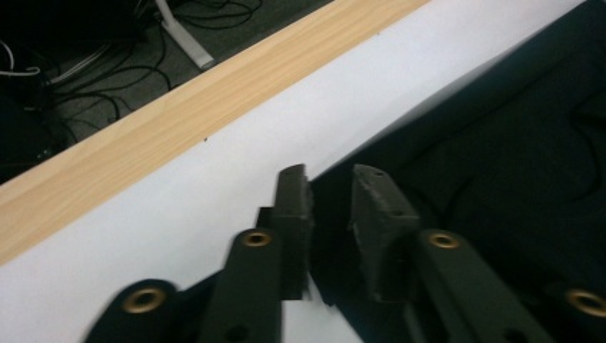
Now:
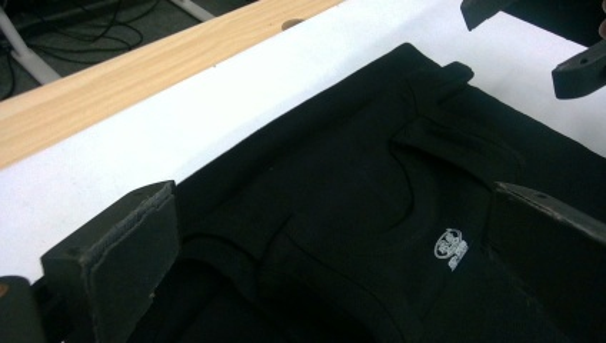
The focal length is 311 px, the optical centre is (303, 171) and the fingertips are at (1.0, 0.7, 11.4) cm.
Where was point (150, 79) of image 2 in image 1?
[317, 47]
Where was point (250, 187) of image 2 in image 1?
[435, 150]
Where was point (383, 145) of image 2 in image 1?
[565, 117]
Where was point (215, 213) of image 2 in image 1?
[407, 170]
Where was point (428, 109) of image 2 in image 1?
out of view
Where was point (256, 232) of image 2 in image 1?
[441, 188]
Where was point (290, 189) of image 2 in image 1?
[469, 154]
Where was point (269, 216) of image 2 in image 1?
[451, 176]
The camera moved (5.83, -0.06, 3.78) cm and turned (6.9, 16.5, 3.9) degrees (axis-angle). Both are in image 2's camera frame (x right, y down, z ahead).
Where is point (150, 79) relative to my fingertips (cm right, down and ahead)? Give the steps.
Same point in image 1: (317, 47)
Lens distortion: small
Without the rotation = (317, 47) rotated by (-6.9, -16.5, -3.9) degrees = (220, 88)
Disparity in x = 220 - 150 = 70 px
Pixels from centre = 220 - 303 = -83 px
Depth = (focal length * move right - pixels from centre * move ahead) / disparity = (311 * 5.83 - (-83) * 3.78) / 70 = (1813.13 - (-313.74)) / 70 = 2126.87 / 70 = 30.4 cm
Right of the camera ~ -15.0 cm
Down from the camera ~ -9.1 cm
From the fingertips = (right, down, depth) - fingertips = (-15.0, -9.1, 30.4) - (1.0, 0.7, 11.4) = (-16.0, -9.8, 19.0) cm
Between the fingers? no
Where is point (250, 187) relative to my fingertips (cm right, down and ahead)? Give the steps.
Same point in image 1: (435, 150)
Lens distortion: small
Without the rotation = (435, 150) rotated by (-6.9, -16.5, -3.9) degrees = (338, 183)
Disparity in x = 338 - 250 = 88 px
Pixels from centre = 338 - 303 = 35 px
Depth = (focal length * move right - pixels from centre * move ahead) / disparity = (311 * 5.83 - 35 * 3.78) / 88 = (1813.13 - 132.3) / 88 = 1680.83 / 88 = 19.1 cm
Right of the camera = (x - centre x) * depth / focal length = (250 - 303) * 19.1 / 311 = -3.3 cm
Down from the camera = (y - centre y) * depth / focal length = (187 - 171) * 19.1 / 311 = 1.0 cm
From the fingertips = (right, down, depth) - fingertips = (-3.3, 1.0, 19.1) - (1.0, 0.7, 11.4) = (-4.3, 0.3, 7.7) cm
Between the fingers? no
